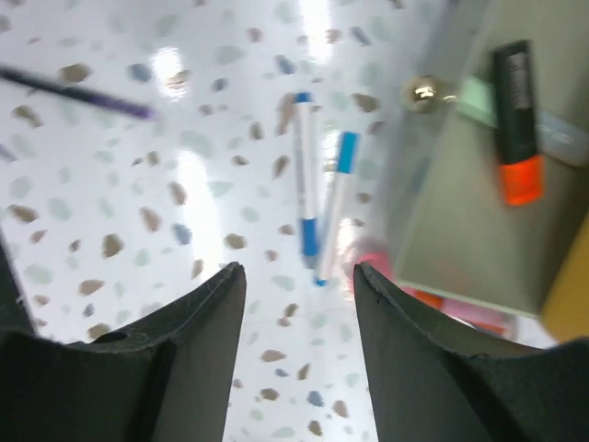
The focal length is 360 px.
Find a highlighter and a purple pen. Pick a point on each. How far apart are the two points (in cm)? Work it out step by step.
Highlighter: at (516, 137), depth ≈ 23.1 cm
Purple pen: at (140, 110), depth ≈ 26.2 cm
Offset across the image ≈ 25.8 cm
Depth offset = 26.2 - 23.1 = 3.1 cm
Distance = √(offset across the image² + depth offset²) = √(25.8² + 3.1²) = 26.0 cm
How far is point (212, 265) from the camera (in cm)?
29.4
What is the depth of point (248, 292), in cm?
30.2
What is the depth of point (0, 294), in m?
0.288
